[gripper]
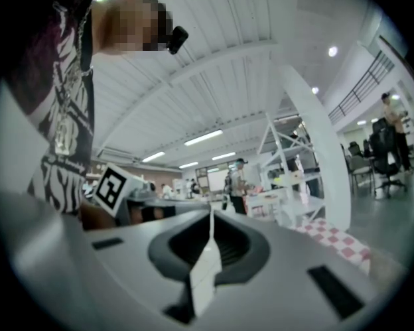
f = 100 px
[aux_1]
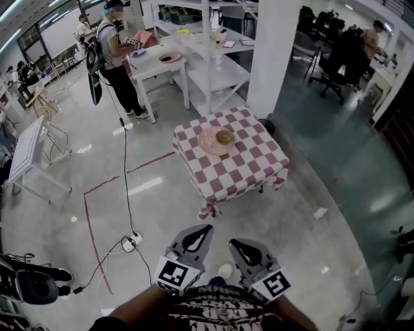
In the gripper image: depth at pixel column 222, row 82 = 146 cm
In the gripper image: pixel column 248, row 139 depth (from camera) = 426 cm
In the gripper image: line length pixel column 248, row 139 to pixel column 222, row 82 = 326 cm
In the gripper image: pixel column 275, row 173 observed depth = 199 cm
